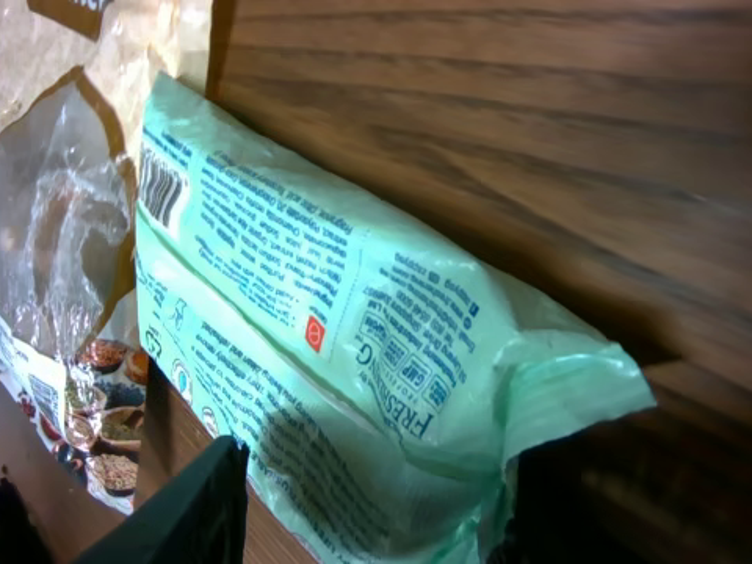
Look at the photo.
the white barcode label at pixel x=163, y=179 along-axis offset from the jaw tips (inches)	2
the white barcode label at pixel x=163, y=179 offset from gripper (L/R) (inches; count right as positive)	-2
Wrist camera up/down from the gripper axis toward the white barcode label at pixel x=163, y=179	up
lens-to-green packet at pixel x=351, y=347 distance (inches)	4
